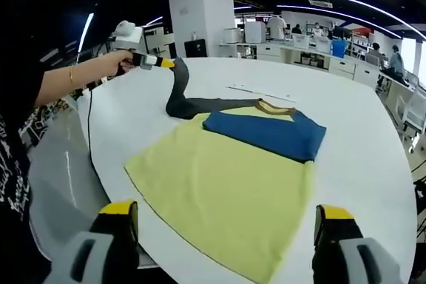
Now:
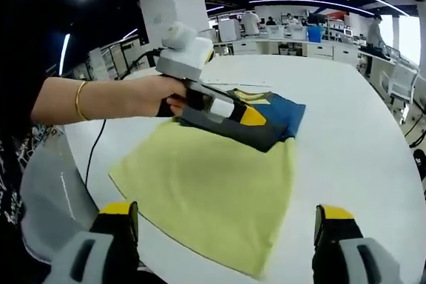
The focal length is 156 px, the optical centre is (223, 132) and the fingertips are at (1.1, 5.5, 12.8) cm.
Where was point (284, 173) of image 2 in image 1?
[300, 194]
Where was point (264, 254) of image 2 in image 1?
[274, 266]
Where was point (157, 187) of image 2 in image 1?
[176, 189]
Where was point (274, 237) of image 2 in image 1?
[284, 252]
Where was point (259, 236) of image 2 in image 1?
[270, 249]
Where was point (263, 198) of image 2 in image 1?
[278, 215]
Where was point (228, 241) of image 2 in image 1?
[241, 250]
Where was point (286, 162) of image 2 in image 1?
[303, 184]
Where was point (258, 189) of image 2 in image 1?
[274, 205]
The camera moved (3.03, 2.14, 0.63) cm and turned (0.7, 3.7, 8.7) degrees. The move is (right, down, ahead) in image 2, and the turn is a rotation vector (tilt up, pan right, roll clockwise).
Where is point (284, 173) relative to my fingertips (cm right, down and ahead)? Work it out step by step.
Match in image 1: (300, 194)
Lens distortion: too large to triangulate
Depth by eye ≈ 22.8 cm
Right of the camera ≈ 9.6 cm
Down from the camera ≈ 6.4 cm
Offset = (right, down, depth) - fingertips = (9.6, 6.4, 22.8) - (1.1, 5.5, 12.8) = (8.5, 0.9, 10.0) cm
Between the fingers? no
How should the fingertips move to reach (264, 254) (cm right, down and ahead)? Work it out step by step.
Match in image 1: (274, 266)
Lens distortion: too large to triangulate
Depth by eye ≈ 13.7 cm
Right of the camera ≈ 4.8 cm
Down from the camera ≈ 14.2 cm
Offset = (right, down, depth) - fingertips = (4.8, 14.2, 13.7) - (1.1, 5.5, 12.8) = (3.7, 8.7, 0.9) cm
Between the fingers? no
